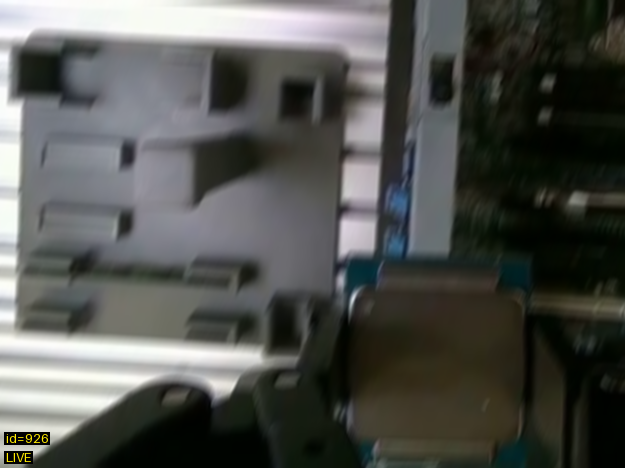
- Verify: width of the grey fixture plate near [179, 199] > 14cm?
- yes
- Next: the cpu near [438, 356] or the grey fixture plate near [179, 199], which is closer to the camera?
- the cpu
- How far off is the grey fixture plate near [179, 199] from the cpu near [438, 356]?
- 17.5cm
